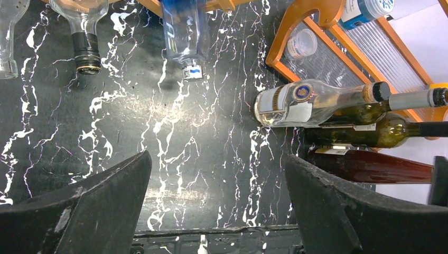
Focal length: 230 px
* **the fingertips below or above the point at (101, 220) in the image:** above
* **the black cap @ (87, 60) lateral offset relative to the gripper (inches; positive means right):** -6
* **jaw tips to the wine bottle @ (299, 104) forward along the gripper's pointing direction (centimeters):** 21
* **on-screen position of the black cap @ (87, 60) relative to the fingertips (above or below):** above
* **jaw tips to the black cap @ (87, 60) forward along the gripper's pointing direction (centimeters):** 16
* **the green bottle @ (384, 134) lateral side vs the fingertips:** right
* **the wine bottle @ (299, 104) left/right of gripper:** right
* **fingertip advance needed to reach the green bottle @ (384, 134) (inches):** 8
